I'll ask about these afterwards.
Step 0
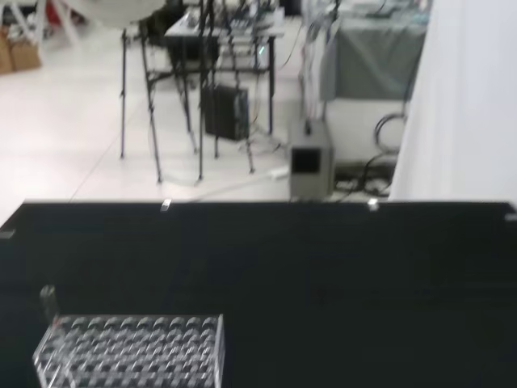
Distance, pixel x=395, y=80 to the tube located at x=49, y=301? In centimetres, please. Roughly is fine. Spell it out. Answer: Two hundred forty centimetres
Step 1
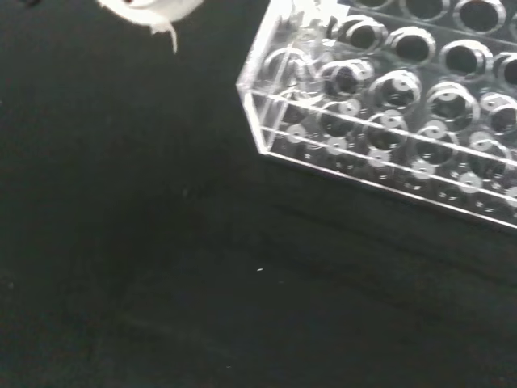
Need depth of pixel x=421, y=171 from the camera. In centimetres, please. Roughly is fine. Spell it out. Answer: Twenty-eight centimetres
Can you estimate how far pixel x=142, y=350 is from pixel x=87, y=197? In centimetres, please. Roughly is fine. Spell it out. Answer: Ten centimetres
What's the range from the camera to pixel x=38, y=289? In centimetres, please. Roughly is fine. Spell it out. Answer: Twenty-nine centimetres
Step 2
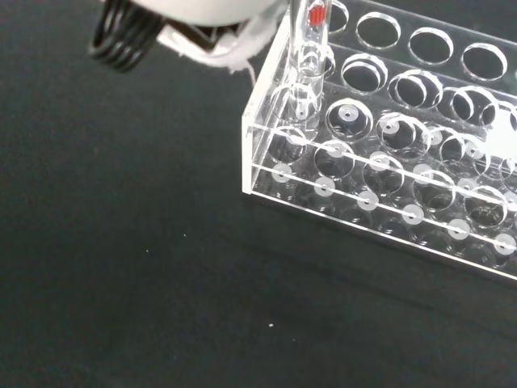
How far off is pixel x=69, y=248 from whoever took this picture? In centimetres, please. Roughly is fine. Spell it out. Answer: Twenty-six centimetres
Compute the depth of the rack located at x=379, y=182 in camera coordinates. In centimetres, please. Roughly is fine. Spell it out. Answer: Twenty-nine centimetres
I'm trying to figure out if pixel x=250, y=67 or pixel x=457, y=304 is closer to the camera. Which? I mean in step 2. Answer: Pixel x=457, y=304
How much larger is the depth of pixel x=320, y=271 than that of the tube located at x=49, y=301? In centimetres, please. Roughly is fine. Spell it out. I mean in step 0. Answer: Twenty-seven centimetres
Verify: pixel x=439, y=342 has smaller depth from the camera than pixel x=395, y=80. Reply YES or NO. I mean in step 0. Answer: YES
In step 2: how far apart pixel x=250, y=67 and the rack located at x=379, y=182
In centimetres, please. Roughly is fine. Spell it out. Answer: Eleven centimetres
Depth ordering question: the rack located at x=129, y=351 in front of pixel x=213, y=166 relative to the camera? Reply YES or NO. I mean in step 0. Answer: YES
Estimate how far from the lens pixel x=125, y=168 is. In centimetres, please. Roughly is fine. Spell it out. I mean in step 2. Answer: Twenty-eight centimetres
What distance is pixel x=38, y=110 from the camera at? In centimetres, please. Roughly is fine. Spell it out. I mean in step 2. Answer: Twenty-nine centimetres
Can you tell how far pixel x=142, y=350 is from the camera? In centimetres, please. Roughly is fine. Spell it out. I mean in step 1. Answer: Twenty-seven centimetres
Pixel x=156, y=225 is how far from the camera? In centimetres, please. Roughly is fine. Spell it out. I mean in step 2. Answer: Twenty-seven centimetres
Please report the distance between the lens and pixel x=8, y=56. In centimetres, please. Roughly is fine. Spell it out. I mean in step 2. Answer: Thirty-one centimetres
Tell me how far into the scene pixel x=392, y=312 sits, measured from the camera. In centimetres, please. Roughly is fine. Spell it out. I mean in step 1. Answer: Twenty-six centimetres
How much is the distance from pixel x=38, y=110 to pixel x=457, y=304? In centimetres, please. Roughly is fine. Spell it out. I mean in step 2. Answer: Twenty-six centimetres
